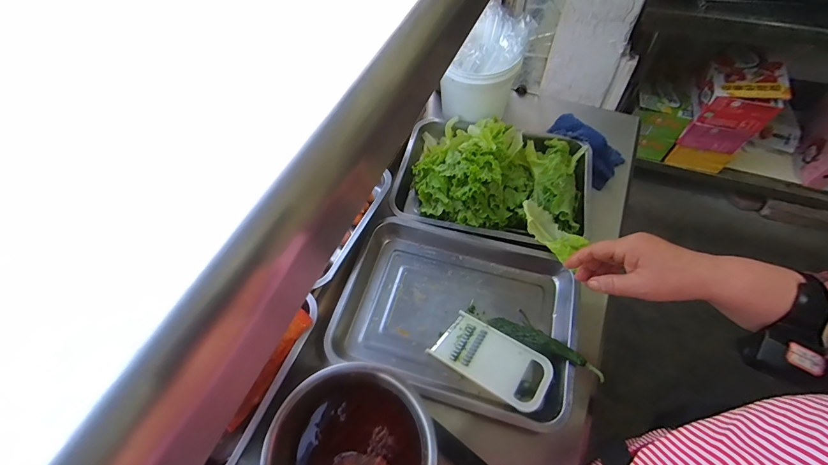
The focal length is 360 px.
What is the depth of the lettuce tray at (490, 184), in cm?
65.7
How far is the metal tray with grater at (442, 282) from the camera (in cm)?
55.8
